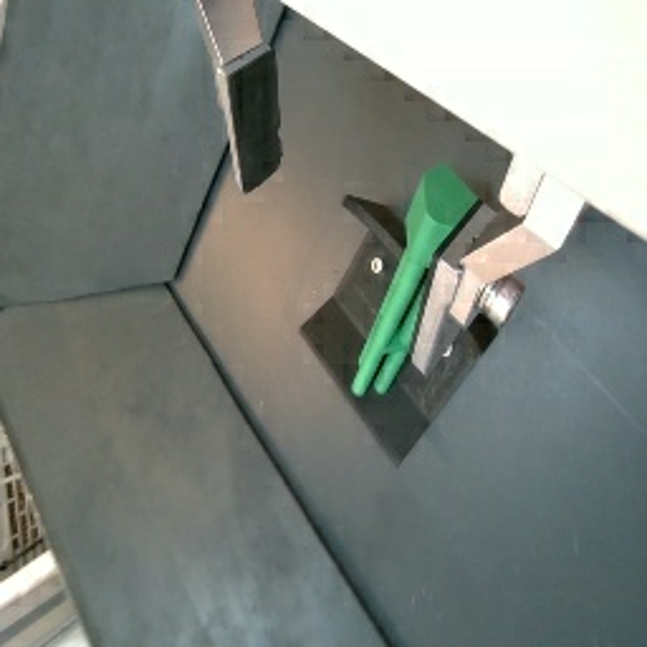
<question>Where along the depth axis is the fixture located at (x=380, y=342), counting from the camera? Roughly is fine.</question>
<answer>28 cm</answer>
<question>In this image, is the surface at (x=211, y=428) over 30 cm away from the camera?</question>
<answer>yes</answer>
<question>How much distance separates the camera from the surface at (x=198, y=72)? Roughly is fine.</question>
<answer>38 cm</answer>
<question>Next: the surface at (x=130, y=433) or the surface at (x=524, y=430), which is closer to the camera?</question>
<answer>the surface at (x=524, y=430)</answer>
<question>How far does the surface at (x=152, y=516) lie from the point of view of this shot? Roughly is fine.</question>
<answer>39 cm</answer>
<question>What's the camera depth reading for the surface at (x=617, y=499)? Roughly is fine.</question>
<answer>27 cm</answer>
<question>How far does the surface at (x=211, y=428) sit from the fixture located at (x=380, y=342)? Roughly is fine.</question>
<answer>23 cm</answer>
